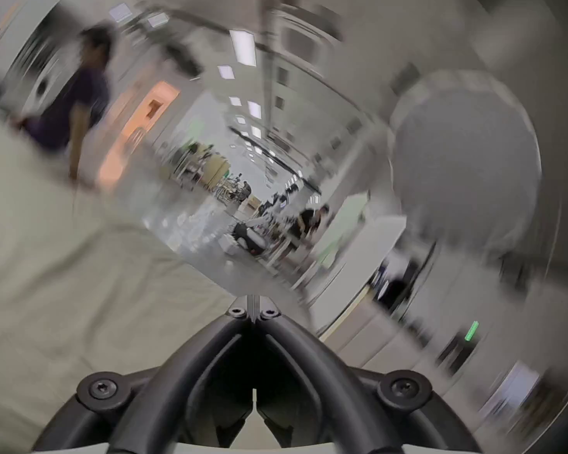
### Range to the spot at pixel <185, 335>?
Roughly 53.5 cm.

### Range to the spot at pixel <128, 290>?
Roughly 46.6 cm.

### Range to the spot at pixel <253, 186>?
Roughly 555.7 cm.

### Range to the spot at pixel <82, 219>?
Roughly 46.5 cm.

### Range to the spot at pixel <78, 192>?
Roughly 52.2 cm.

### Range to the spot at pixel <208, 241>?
Roughly 327.6 cm.

